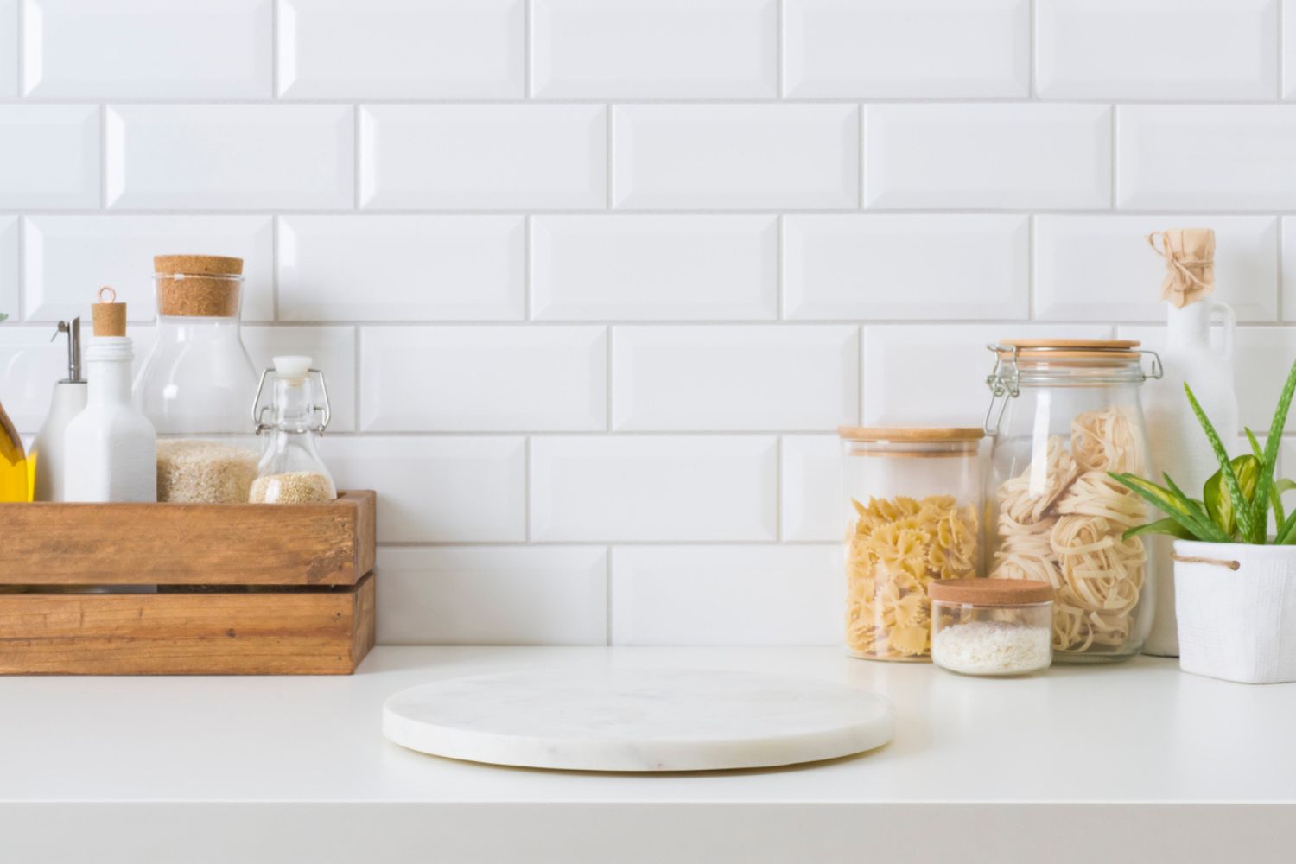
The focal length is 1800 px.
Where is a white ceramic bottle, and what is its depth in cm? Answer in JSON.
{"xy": [1174, 404], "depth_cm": 122.8}
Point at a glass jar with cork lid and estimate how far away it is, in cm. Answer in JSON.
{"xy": [200, 383], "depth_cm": 120.3}
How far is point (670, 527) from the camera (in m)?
1.275
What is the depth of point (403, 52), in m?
1.271
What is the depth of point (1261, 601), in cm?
112.4
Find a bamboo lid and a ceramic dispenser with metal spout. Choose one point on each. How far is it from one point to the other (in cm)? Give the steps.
Bamboo lid: pixel (911, 433), depth ≈ 120.1 cm
Ceramic dispenser with metal spout: pixel (59, 422), depth ≈ 119.1 cm
Gap in the image plane ≈ 56.5 cm
Depth gap = 120.1 − 119.1 = 1.0 cm
Total distance = √(gap in the image plane² + depth gap²) = √(56.5² + 1.0²) = 56.5 cm
